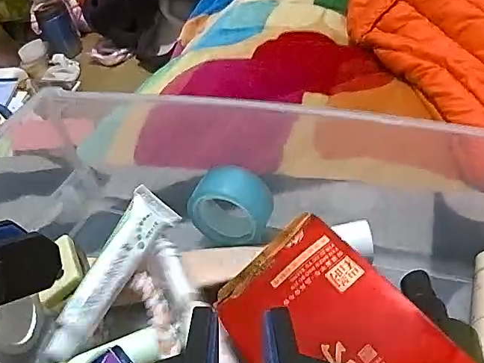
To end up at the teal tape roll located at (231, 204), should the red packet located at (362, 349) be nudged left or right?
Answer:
left
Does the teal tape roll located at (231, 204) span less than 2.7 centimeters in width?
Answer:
No.
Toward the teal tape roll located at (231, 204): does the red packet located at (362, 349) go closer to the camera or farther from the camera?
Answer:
farther
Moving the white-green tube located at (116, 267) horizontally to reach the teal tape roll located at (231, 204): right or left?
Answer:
right
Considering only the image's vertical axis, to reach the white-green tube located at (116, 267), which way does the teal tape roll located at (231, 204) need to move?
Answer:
down
